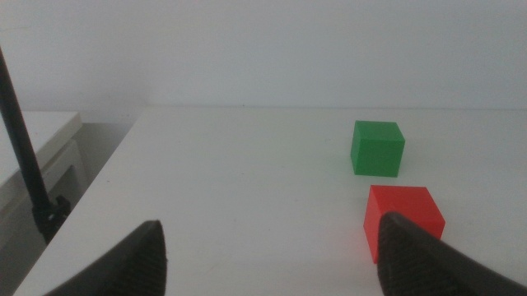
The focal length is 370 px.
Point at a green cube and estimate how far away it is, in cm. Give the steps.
Location: (378, 148)
Endpoints: (376, 176), (379, 122)
Size in pixels = √((379 - 376)² + (176 - 122)²) = 54 px
Physical size ≈ 6.9 cm
Depth = focal length · physical size / size in pixels = 370 · 6.9 / 54 = 47.3 cm
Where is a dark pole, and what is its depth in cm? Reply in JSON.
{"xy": [24, 148], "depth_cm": 42.5}
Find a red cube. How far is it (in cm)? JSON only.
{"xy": [407, 200], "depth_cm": 32.4}
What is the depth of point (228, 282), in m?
0.317
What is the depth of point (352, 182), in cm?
45.3
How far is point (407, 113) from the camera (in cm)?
63.6
